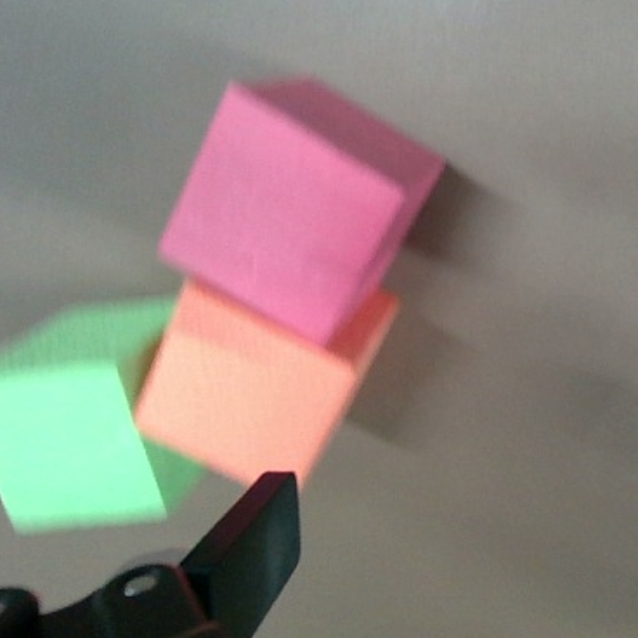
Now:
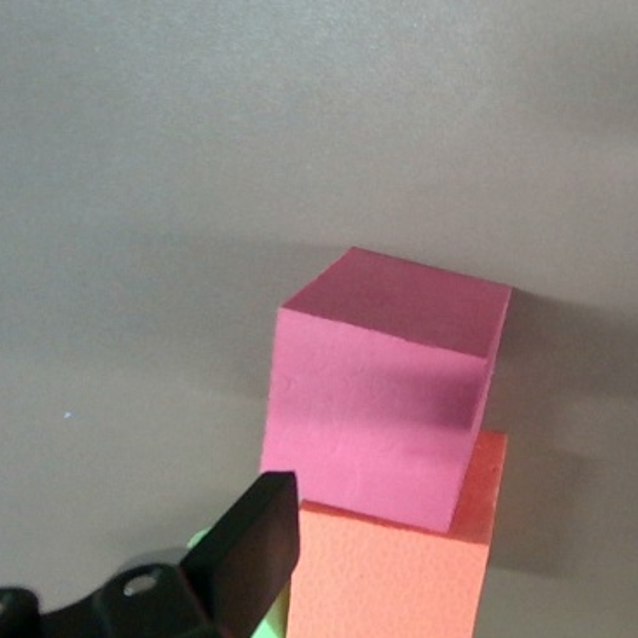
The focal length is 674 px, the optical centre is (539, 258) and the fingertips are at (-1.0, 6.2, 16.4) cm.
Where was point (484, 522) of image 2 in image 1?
[357, 354]
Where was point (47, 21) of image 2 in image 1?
out of view
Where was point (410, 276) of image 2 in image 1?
[356, 114]
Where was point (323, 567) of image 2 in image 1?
[195, 349]
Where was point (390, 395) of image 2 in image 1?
[308, 199]
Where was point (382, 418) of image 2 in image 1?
[295, 218]
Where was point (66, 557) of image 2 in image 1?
out of view
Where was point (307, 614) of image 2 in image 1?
[167, 390]
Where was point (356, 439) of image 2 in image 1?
[264, 232]
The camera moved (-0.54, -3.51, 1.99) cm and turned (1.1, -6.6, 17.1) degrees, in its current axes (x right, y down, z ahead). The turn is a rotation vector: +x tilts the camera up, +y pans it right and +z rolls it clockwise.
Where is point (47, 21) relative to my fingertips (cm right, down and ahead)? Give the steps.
Same point in image 1: out of view, so can't triangulate
Depth ≈ 22.0 cm
Right of the camera ≈ -16.2 cm
Down from the camera ≈ -7.8 cm
Offset = (right, down, depth) - fingertips = (-16.2, -7.8, 22.0) - (-1.0, 6.2, 16.4) = (-15.2, -14.0, 5.6) cm
Would the fingertips close on that exact spot? no
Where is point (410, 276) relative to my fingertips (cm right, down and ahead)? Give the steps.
Same point in image 1: (356, 114)
Lens distortion: small
With the camera's turn undone = (356, 114) rotated by (-1.1, 6.6, -17.1) degrees = (406, 178)
Shift in y = 178 - 276 = -98 px
Pixels from centre = 178 - 258 = -80 px
Depth = (focal length * move down - pixels from centre * move ahead) / shift = (674 * (-3.51) - (-80) * 1.99) / (-98) = (-2365.74 - (-159.2)) / (-98) = -2206.54 / (-98) = 22.5 cm
Right of the camera = (x - centre x) * depth / focal length = (410 - 539) * 22.5 / 674 = -4.3 cm
Down from the camera = (y - centre y) * depth / focal length = (276 - 258) * 22.5 / 674 = 0.6 cm
Offset = (right, down, depth) - fingertips = (-4.3, 0.6, 22.5) - (-1.0, 6.2, 16.4) = (-3.3, -5.6, 6.1) cm
Would the fingertips close on that exact spot? no
